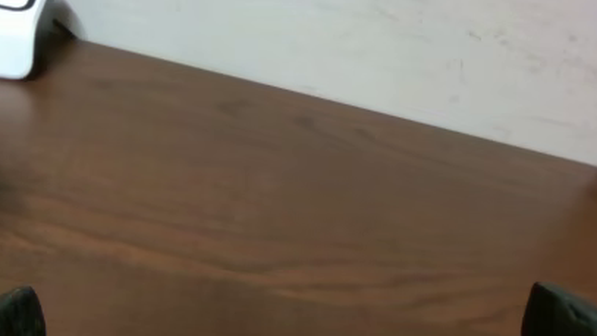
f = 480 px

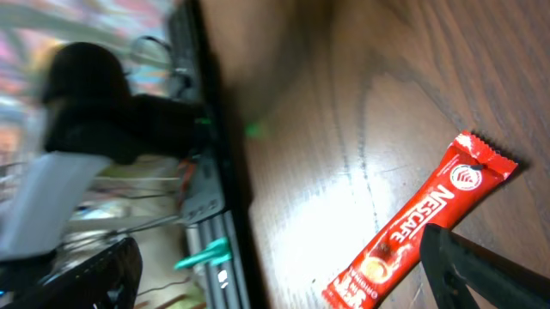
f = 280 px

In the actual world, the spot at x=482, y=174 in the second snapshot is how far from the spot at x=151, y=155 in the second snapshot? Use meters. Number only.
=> 0.259
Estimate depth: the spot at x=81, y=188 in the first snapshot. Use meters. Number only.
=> 0.353
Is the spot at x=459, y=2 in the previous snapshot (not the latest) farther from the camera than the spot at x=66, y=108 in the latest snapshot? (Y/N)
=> Y
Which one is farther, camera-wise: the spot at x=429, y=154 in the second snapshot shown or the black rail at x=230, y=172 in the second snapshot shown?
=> black rail at x=230, y=172 in the second snapshot shown
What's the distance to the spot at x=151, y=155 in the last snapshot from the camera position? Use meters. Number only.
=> 0.264
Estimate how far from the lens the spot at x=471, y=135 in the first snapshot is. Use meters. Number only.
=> 0.661
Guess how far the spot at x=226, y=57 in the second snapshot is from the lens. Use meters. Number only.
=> 0.339
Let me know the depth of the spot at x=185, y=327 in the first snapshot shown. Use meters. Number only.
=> 0.281
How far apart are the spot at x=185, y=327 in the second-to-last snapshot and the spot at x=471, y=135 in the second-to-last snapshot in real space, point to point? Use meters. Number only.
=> 0.505
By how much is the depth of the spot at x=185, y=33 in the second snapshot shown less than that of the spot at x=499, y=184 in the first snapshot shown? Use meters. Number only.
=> 0.194
